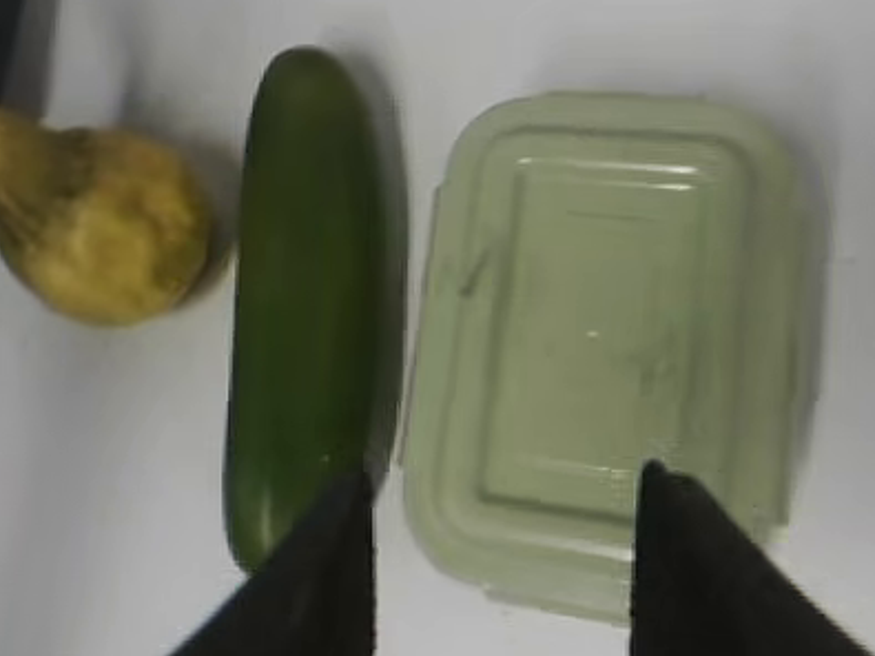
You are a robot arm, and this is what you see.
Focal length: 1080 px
How wide does the lunch box located at (603, 351) measure (millimeters)? Reply in plain English.
The lunch box located at (603, 351) has a width of 127 mm.

Give me the depth of the lunch box located at (603, 351). Give it in millimeters. Reply in plain English.
The camera sees the lunch box located at (603, 351) at a depth of 300 mm.

